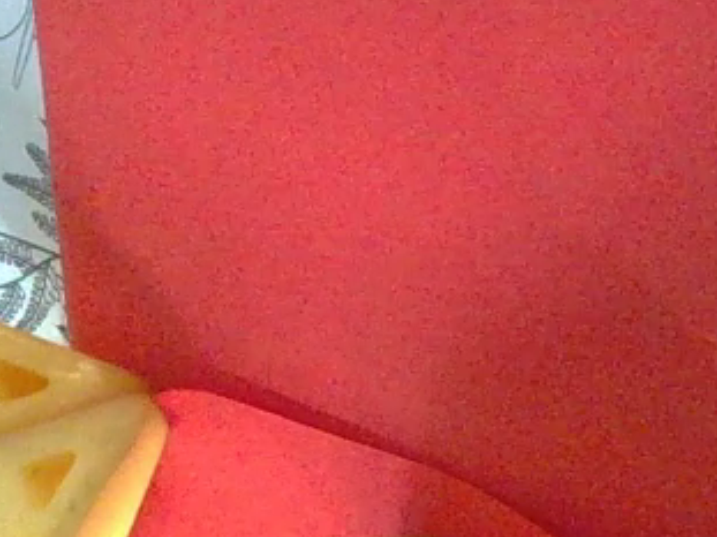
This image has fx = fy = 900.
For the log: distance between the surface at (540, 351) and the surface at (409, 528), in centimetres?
Straight line: 2.7 cm.

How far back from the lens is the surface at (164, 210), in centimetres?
Looks like 10.4 cm.

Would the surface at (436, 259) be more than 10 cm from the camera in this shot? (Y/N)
N

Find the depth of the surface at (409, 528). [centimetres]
The surface at (409, 528) sits about 9.3 cm away.

